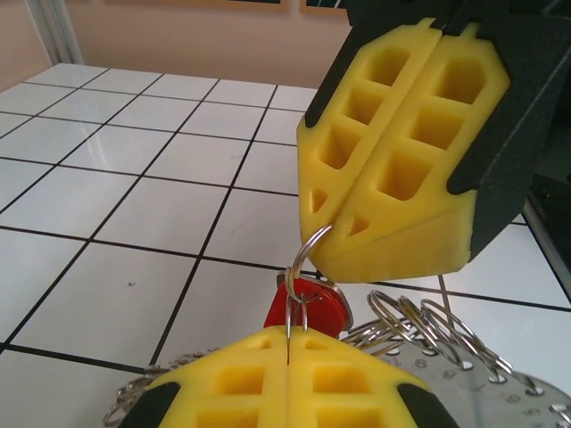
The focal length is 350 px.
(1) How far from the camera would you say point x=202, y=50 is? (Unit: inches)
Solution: 24.7 in
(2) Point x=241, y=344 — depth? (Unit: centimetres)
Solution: 8.1 cm
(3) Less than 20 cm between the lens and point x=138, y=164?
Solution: no
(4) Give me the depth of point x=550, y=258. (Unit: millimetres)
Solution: 311 mm
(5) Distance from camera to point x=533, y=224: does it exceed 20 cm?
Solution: yes
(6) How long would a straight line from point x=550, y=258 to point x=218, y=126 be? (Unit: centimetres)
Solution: 39.5 cm
